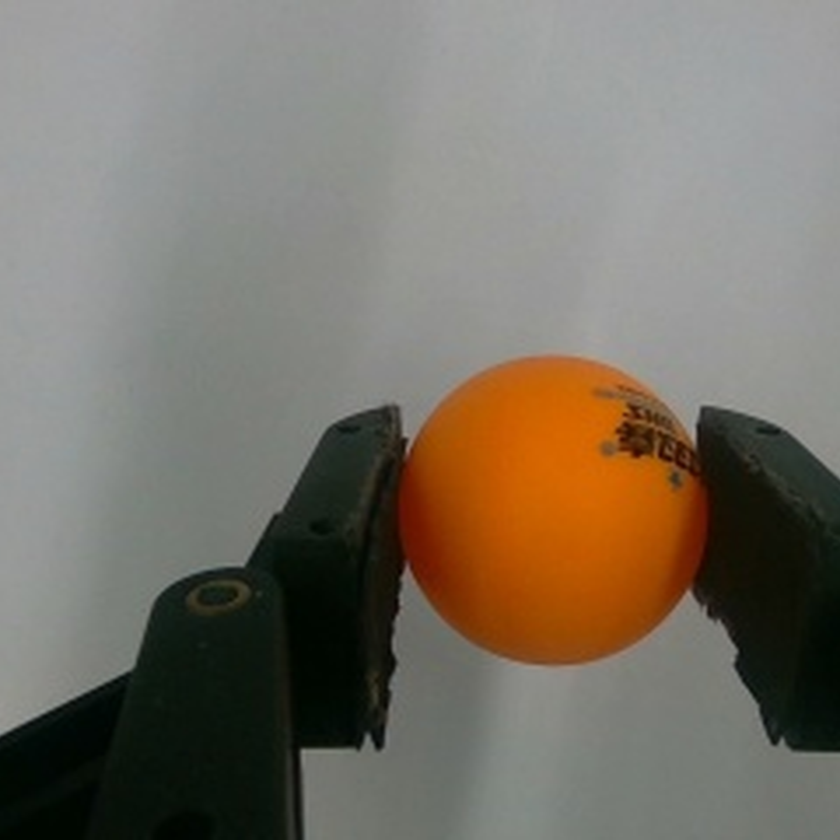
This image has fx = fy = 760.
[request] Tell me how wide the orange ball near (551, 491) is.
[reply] 0.033 m
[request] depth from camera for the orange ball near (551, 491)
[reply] 0.075 m
